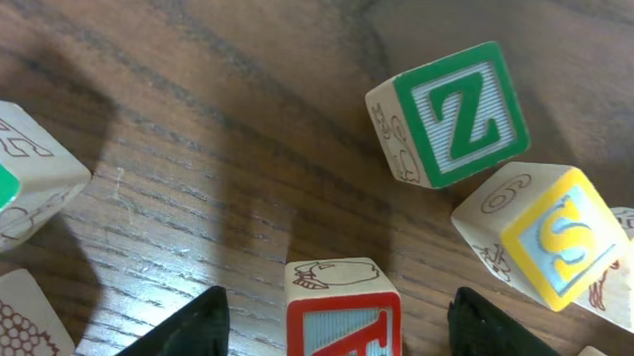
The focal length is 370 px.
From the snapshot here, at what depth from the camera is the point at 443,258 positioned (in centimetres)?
12.3

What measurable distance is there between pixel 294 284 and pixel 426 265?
0.162 feet

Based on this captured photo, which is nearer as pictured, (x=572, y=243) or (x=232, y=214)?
(x=572, y=243)

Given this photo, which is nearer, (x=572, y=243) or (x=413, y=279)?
(x=572, y=243)

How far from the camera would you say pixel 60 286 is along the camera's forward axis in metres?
0.112

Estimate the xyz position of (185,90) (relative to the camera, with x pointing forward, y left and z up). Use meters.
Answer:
(0.112, 0.039, 0.026)

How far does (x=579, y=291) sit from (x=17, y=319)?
149mm

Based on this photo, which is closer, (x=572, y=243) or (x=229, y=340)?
(x=572, y=243)

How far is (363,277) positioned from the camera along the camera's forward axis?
0.100 meters

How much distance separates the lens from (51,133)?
0.109m

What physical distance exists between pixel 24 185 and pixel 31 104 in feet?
0.126

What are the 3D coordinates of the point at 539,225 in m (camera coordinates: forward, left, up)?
(0.093, -0.059, -0.013)

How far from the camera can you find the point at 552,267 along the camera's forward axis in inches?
3.71

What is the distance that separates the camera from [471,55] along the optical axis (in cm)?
8.8

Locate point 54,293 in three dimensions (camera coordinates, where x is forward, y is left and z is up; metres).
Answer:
(0.112, 0.077, -0.034)

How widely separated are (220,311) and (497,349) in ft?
0.210

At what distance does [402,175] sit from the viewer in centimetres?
10.9

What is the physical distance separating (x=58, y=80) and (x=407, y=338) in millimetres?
135

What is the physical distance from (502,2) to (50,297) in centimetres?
16.9

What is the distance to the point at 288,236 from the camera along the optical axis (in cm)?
11.8

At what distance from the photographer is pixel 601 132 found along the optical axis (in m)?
0.125
